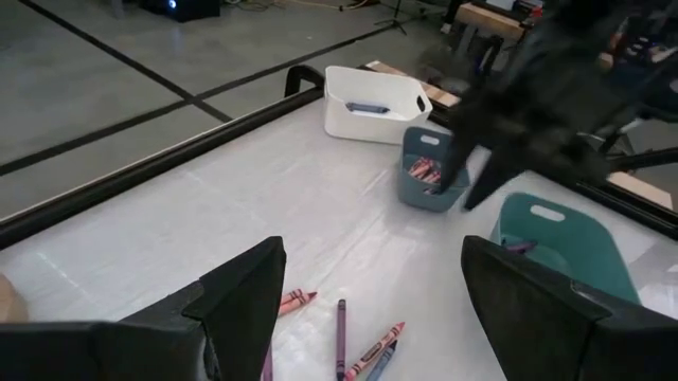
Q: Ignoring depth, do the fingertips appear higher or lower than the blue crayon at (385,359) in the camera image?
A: higher
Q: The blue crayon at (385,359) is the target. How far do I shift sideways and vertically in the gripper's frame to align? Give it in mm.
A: right: 34 / down: 229
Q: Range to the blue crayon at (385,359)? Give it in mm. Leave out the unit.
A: 356
